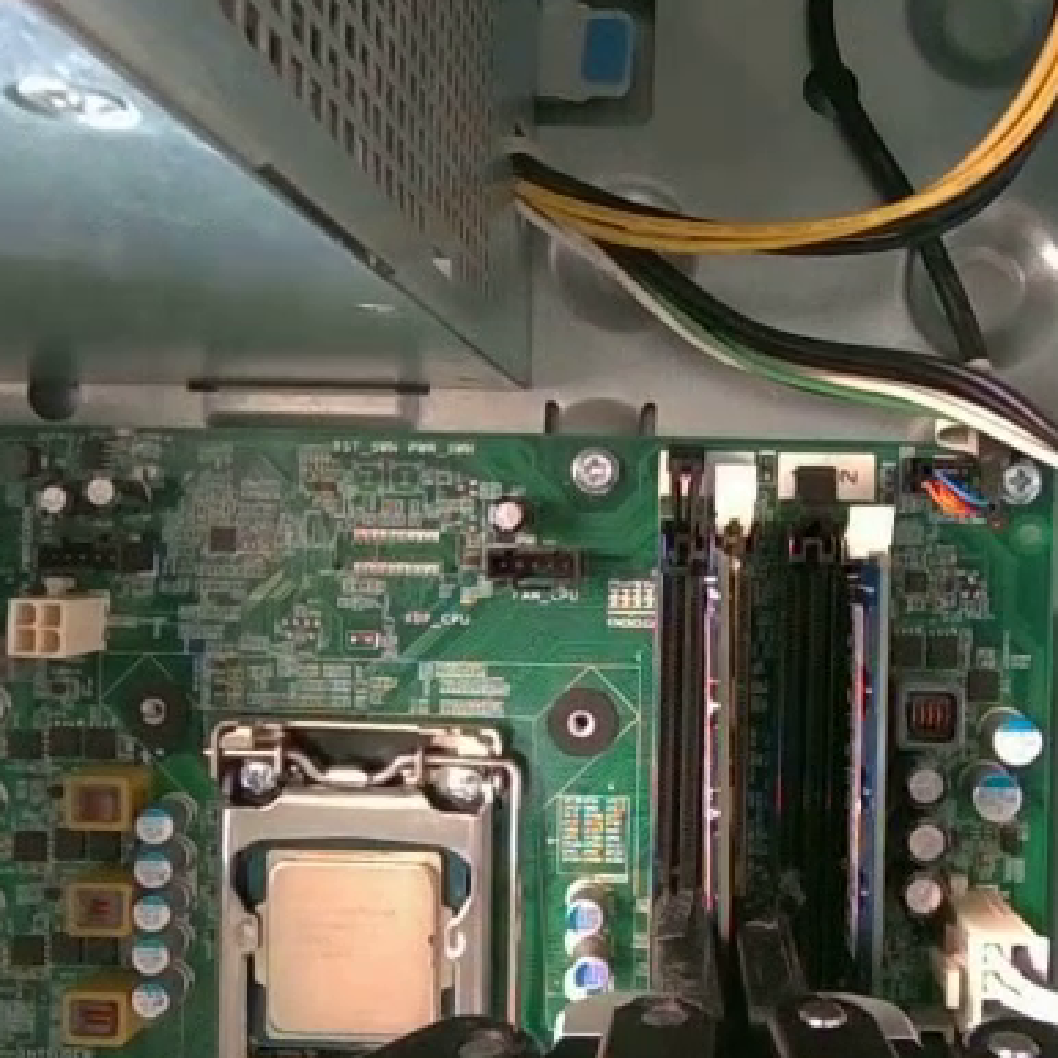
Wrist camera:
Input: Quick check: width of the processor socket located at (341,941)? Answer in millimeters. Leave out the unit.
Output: 30
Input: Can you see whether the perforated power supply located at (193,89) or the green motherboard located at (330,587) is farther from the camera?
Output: green motherboard
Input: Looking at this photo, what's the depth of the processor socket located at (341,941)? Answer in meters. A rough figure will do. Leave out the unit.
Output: 0.18
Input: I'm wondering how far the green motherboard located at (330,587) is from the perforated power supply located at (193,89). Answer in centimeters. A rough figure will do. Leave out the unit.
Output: 14
